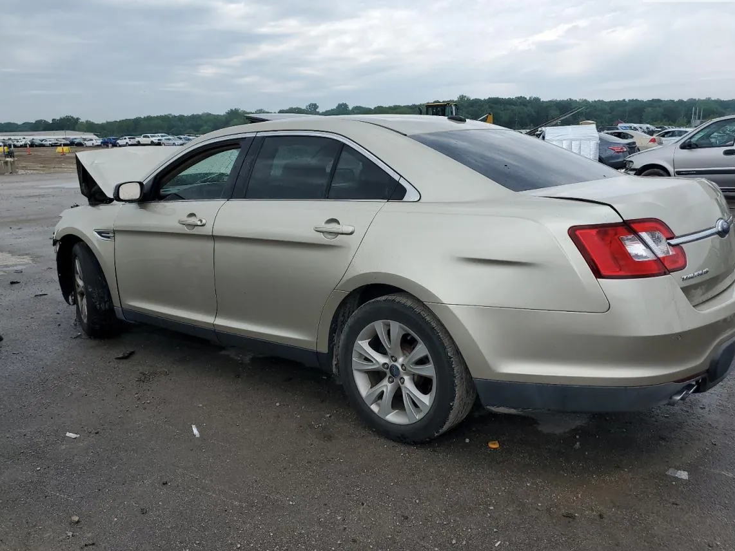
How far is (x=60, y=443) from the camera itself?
371cm

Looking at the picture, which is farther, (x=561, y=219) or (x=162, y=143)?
(x=162, y=143)

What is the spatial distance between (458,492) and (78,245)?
3.81 m

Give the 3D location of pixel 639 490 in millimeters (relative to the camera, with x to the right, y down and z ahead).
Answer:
(1205, 950, 3012)

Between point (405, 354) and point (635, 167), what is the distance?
1218cm

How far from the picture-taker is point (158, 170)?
473cm

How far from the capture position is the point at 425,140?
371 cm

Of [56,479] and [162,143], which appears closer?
[56,479]

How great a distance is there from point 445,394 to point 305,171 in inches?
60.3

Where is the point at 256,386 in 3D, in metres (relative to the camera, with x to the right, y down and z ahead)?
(-0.72, 0.72, 4.45)

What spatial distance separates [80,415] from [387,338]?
1.96 metres

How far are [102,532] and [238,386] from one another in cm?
165

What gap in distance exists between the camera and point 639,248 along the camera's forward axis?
2.84 metres

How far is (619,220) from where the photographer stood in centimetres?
287

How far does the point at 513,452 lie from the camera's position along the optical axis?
3408mm

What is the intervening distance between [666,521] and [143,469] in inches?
94.0

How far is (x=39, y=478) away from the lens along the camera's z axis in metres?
3.33

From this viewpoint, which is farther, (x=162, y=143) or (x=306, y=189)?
(x=162, y=143)

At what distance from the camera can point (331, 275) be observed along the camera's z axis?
3600 mm

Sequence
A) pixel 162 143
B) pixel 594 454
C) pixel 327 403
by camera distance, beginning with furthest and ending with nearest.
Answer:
pixel 162 143
pixel 327 403
pixel 594 454

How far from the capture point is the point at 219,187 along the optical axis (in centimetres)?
437

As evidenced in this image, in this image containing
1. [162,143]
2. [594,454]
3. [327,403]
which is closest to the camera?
[594,454]

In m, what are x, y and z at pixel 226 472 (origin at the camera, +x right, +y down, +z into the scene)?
(-0.68, 0.95, 3.33)
